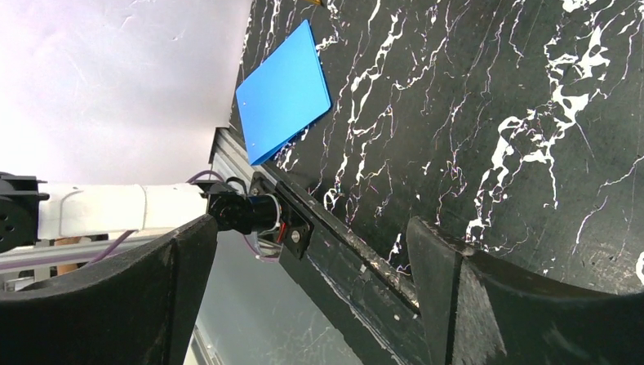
**Question:** Depth reading at the surface at [360, 53]? (Unit: inches)
**Answer:** approx. 18.6 inches

**Question:** Would you say the surface at [303, 6] lies more than 10 inches from where the camera is?
**Answer:** yep

**Question:** Can you tell how far the surface at [394, 179] is from the camera? (Unit: inches)
**Answer:** approx. 17.0 inches

**Question:** what depth is the surface at [418, 180] at
(Unit: inches)
**Answer:** approx. 16.0 inches

**Question:** From where this photo was taken, how far away is the surface at [486, 37]? (Unit: inches)
**Answer:** approx. 13.4 inches

**Question:** what is distance of the surface at [485, 121] to the camera
(Unit: inches)
**Answer:** approx. 13.5 inches

**Question:** How much distance separates the camera from the surface at [497, 246]? (Unit: inches)
**Answer:** approx. 13.3 inches

